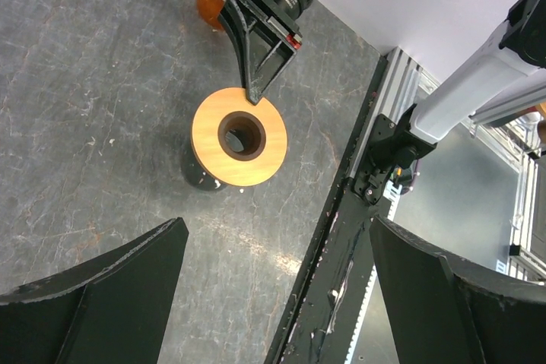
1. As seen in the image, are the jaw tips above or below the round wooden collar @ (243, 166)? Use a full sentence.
In the image, the jaw tips are below the round wooden collar @ (243, 166).
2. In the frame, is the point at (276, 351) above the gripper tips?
No.
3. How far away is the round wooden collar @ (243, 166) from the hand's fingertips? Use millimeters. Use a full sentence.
The distance separating the round wooden collar @ (243, 166) from the fingertips is 248 millimetres.
